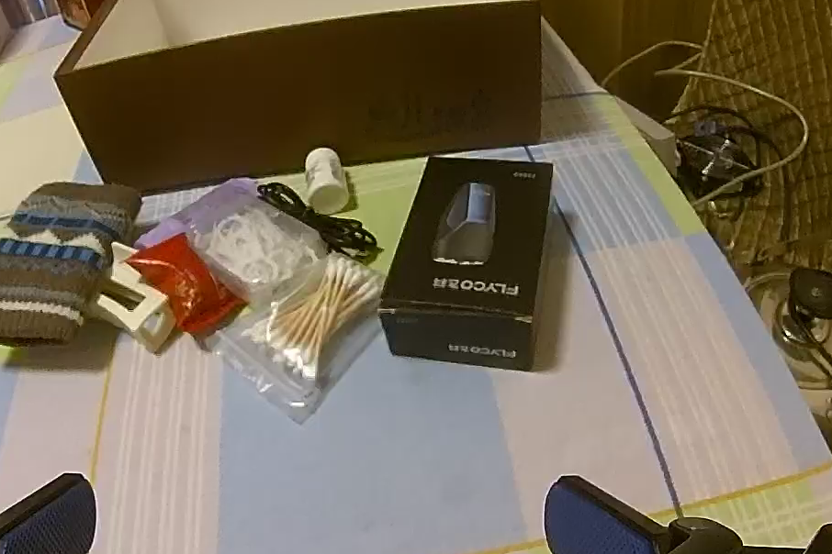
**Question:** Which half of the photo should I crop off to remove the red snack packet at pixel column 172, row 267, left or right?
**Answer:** left

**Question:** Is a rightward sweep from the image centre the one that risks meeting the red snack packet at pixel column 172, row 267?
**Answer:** no

